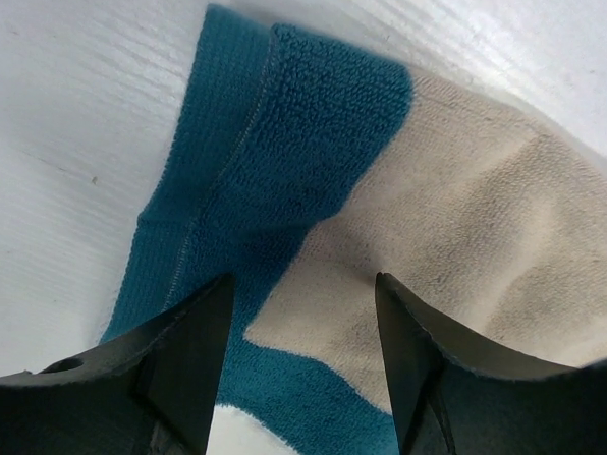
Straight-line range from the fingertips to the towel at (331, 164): 4.6 centimeters.
